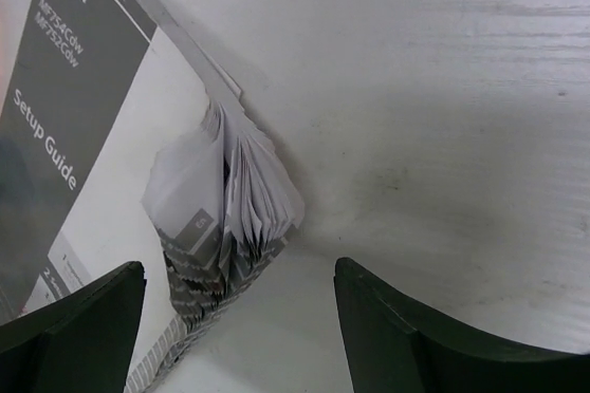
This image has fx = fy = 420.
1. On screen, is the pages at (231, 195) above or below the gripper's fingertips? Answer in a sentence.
The pages at (231, 195) appears above the gripper's fingertips in the frame.
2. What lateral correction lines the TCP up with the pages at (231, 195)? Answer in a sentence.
It's 2 millimeters to the left.
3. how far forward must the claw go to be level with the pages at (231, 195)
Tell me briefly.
The pages at (231, 195): 7 millimeters.
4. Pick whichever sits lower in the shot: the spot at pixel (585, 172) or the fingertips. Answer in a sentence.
In the shot, the fingertips appear lower than the spot at pixel (585, 172).
